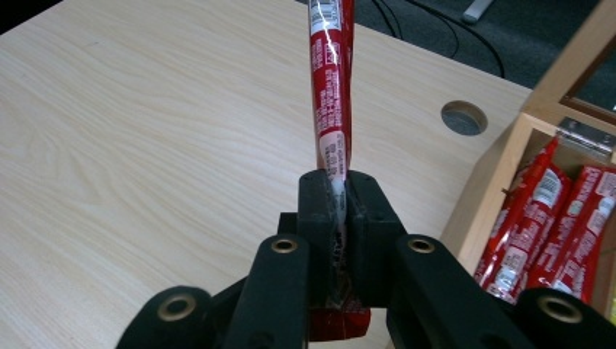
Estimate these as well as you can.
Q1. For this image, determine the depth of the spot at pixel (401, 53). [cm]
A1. approximately 39.4 cm

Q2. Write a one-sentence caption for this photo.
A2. A black gripper holds a slim red packet above a pale wood-grain table, beside a wooden box with more red packets inside.

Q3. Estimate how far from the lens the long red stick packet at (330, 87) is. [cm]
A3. approximately 11.1 cm

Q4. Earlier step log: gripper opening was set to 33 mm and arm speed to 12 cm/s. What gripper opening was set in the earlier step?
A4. 33 mm

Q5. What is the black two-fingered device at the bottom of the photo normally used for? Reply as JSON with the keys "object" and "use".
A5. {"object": "gripper", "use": "grasping and holding objects"}

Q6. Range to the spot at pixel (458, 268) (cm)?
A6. approximately 6.5 cm

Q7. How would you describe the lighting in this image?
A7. Somewhat dim, with darker edges

